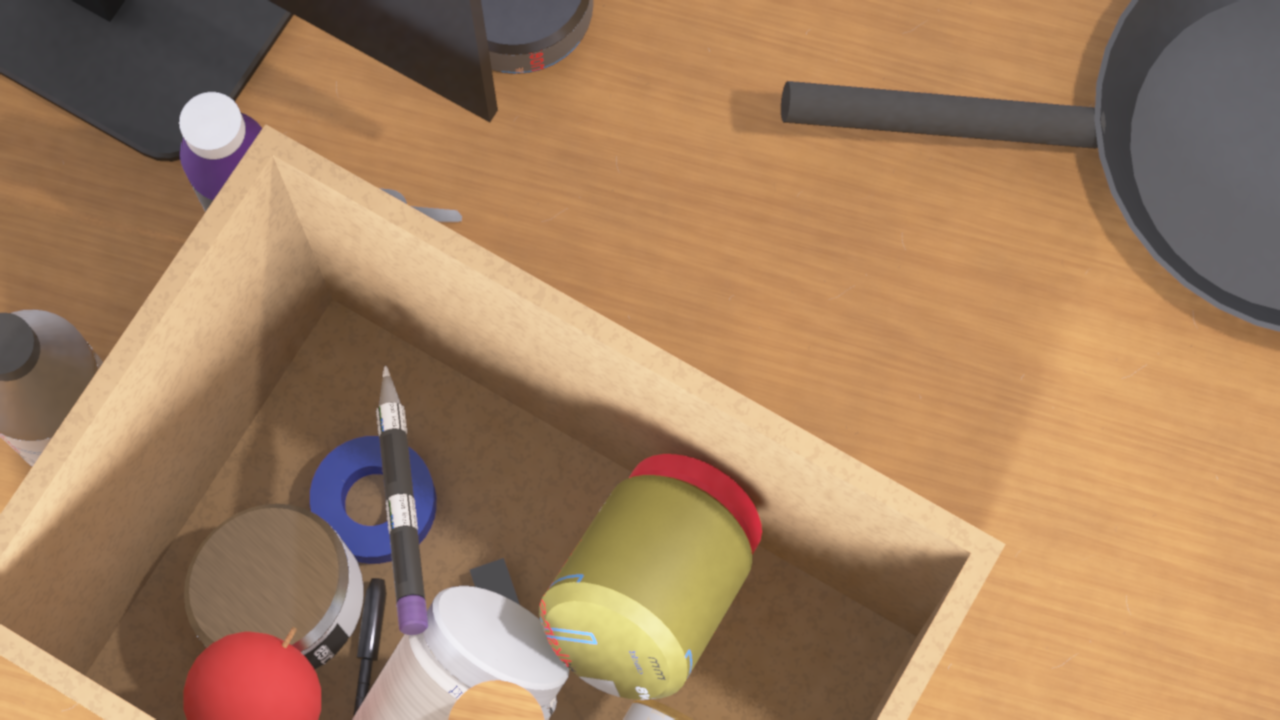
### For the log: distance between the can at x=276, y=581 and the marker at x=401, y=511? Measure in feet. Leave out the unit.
0.3

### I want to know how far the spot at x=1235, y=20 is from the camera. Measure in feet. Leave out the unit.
4.4

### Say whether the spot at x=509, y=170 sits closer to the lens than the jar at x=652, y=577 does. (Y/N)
N

